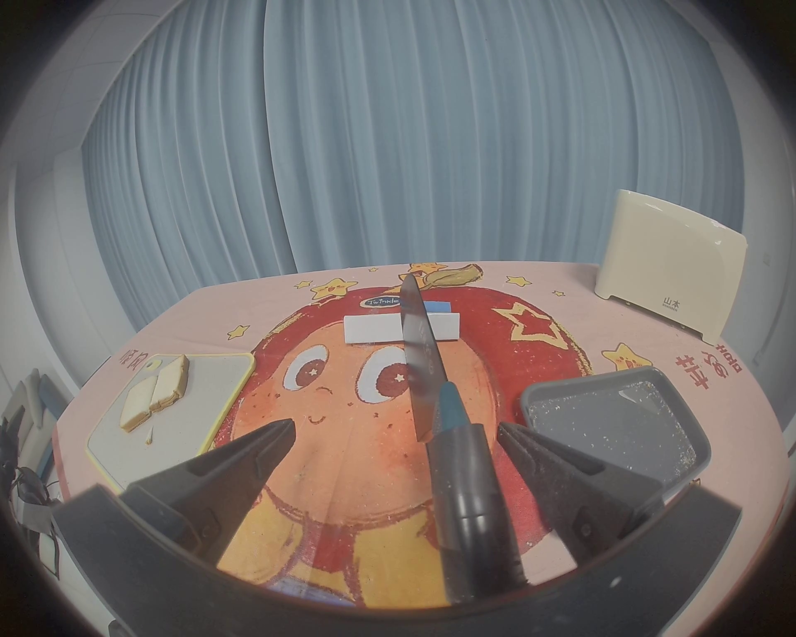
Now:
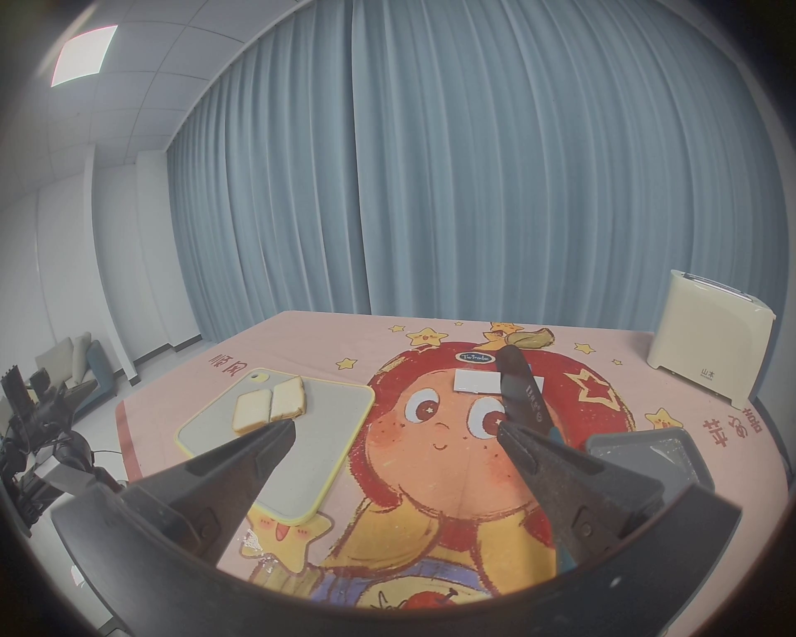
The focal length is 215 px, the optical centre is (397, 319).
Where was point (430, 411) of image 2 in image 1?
[314, 373]
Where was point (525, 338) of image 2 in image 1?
[447, 276]
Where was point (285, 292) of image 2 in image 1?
[209, 271]
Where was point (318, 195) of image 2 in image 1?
[228, 157]
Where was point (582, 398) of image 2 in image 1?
[516, 337]
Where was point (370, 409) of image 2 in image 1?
[246, 381]
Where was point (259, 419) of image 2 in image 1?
[139, 410]
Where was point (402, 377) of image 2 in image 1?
[292, 336]
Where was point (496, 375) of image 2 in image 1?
[396, 316]
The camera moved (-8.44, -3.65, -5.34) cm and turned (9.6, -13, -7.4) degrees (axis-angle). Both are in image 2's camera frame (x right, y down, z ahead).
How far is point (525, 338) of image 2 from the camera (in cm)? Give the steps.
Same point in image 1: (447, 276)
Lens distortion: too large to triangulate
Depth ≈ 38.9 cm
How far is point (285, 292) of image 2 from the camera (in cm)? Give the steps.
Same point in image 1: (209, 271)
Lens distortion: too large to triangulate
Depth ≈ 139.4 cm
